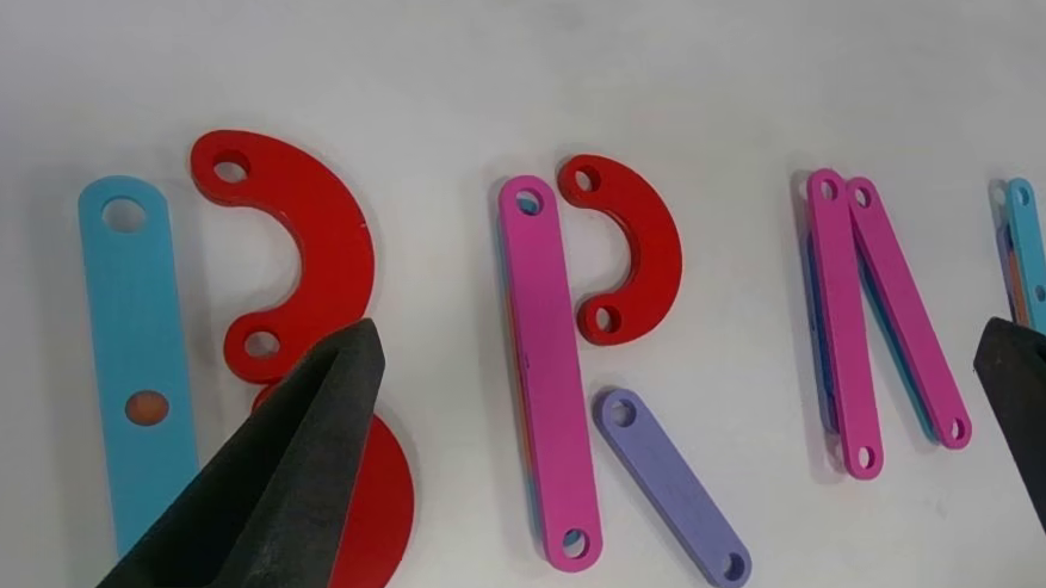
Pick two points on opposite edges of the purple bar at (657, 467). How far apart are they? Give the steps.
Real size ≈ 9.0 cm
Edge pixels: (602, 390), (742, 586)
Apparent size = √((742 − 602)² + (586 − 390)²) = 241 px
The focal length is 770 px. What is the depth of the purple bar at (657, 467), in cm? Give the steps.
Distance = focal length × real size ÷ apparent size = 770 × 9.0 ÷ 241 = 28.8 cm
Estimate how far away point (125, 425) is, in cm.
19.3
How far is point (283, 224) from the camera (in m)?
0.228
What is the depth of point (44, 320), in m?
0.197
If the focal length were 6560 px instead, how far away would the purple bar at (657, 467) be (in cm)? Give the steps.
Distance = focal length × real size ÷ apparent size = 6560 × 9.0 ÷ 241 = 245.0 cm
